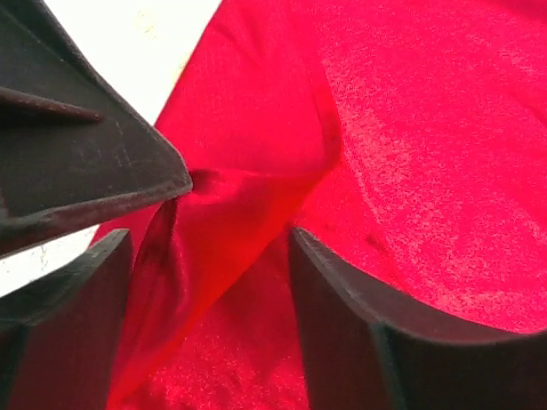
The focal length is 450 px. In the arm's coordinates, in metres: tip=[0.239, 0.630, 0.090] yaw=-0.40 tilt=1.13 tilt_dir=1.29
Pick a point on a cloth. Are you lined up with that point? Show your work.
Cloth: pixel (373, 97)
Spot straight below the gripper: (208, 239)
Gap right in the image ≈ 0.062 m
Gap up in the image ≈ 0.071 m
Image right, in the arm's axes = (cos(yaw), sin(yaw)) = (cos(-0.40), sin(-0.40)) = (0.921, -0.389)
Image up, in the arm's axes = (-sin(yaw), cos(yaw)) = (0.389, 0.921)
Move = gap right * image right + gap up * image up = 0.062 * (0.921, -0.389) + 0.071 * (0.389, 0.921) = (0.085, 0.041) m
Goal = tip + move = (0.239, 0.630) + (0.085, 0.041) = (0.324, 0.671) m
Length of the move = sqrt(0.085^2 + 0.041^2) = 0.094 m
Lined up (within 0.02 m)? 0.094 >= 0.02, so no
